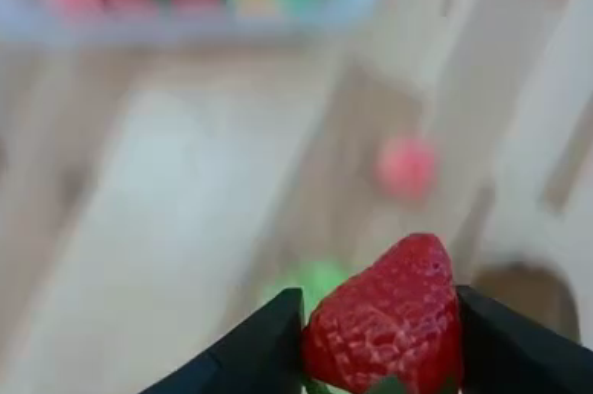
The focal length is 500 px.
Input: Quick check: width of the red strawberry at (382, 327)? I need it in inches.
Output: 1.2 inches
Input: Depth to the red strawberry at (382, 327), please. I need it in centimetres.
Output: 8.7 centimetres
